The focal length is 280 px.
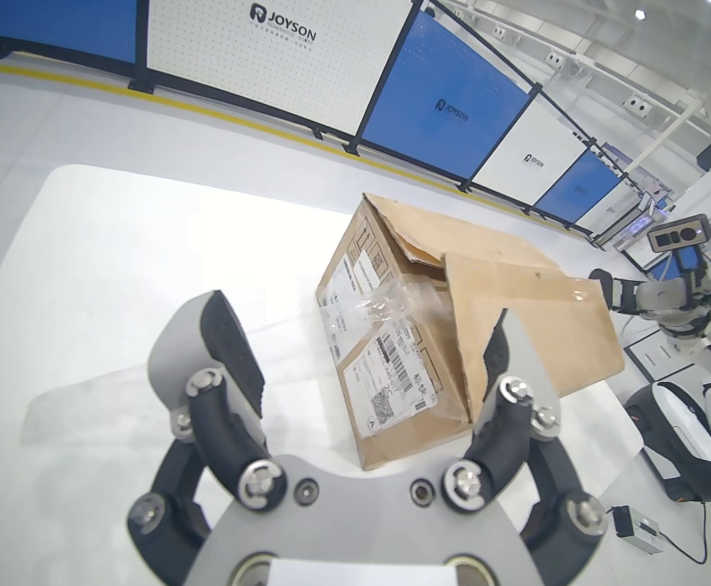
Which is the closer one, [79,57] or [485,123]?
[79,57]

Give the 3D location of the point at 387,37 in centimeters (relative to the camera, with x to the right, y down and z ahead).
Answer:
(21.1, -170.7, 178.1)

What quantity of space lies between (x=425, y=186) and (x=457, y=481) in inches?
108.70

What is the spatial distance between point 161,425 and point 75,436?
0.199 feet

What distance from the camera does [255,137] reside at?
6.096ft

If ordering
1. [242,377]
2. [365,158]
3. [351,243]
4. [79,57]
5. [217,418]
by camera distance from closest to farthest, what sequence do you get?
[217,418] → [242,377] → [351,243] → [79,57] → [365,158]

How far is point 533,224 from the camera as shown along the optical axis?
325.9 cm

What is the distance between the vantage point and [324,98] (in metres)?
1.98

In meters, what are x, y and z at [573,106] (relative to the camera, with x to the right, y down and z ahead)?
(3.873, -3.327, 4.557)

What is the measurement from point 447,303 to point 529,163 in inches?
139.83

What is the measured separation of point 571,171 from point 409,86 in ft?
7.86

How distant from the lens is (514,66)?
2106mm

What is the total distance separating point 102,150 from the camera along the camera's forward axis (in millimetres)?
1234

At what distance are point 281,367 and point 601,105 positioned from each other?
688.8 cm

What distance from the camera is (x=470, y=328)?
0.593 feet

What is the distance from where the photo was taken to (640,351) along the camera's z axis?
221.4 centimetres

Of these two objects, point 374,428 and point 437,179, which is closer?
point 374,428

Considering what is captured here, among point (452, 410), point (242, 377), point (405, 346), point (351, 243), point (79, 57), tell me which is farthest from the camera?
point (79, 57)

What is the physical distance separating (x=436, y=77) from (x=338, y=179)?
111.7 cm

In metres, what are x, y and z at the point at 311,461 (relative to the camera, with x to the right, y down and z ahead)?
(-0.043, 0.166, 0.266)

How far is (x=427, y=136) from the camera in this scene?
243.0 cm

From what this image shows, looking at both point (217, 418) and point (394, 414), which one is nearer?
point (217, 418)

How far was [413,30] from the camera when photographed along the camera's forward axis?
1789 mm
